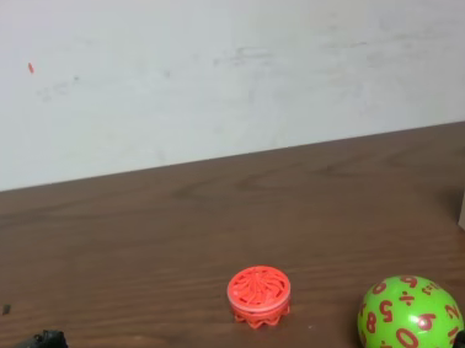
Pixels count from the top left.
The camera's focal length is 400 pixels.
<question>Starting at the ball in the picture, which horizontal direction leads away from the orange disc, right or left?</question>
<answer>right</answer>
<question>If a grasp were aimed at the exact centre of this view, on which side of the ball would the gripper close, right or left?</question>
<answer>left</answer>
